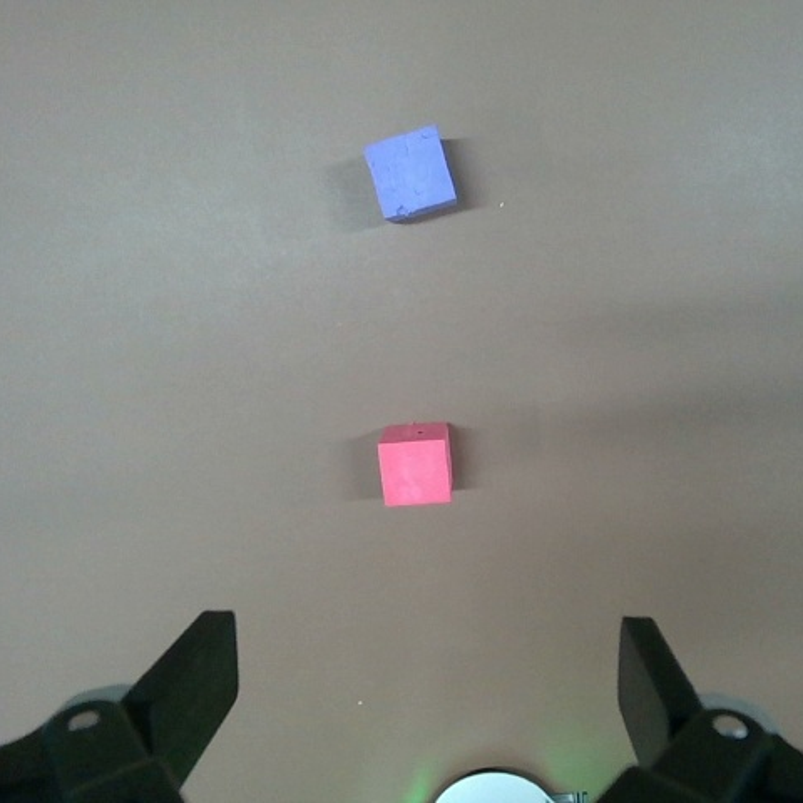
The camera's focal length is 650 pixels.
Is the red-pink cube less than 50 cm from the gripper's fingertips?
yep
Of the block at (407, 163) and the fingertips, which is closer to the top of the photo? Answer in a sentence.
The block at (407, 163) is nearer the top of the photo than the fingertips.
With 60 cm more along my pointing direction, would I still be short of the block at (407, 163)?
nope
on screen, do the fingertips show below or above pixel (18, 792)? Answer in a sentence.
The fingertips appear above pixel (18, 792) in the picture.
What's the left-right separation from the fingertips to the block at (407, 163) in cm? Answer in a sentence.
The lateral move that lines the hand up with the block at (407, 163) is 4.1 cm to the left.
